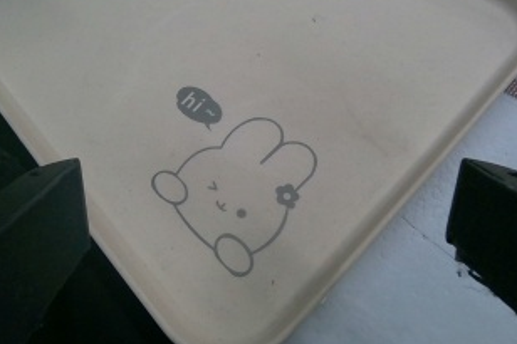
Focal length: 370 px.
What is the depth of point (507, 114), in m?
0.19
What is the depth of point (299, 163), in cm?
18.5
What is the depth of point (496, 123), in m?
0.19
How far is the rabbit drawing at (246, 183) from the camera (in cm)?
18.8
